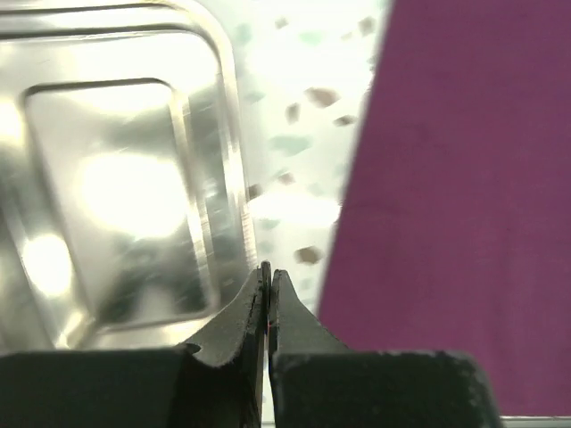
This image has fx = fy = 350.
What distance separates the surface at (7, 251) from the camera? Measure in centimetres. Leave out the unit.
22.7

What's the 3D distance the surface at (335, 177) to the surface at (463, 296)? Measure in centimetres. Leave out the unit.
15.8

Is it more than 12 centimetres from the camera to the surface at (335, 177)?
Yes

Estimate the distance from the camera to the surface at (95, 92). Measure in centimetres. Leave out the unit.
20.7

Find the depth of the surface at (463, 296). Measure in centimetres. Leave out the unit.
29.5

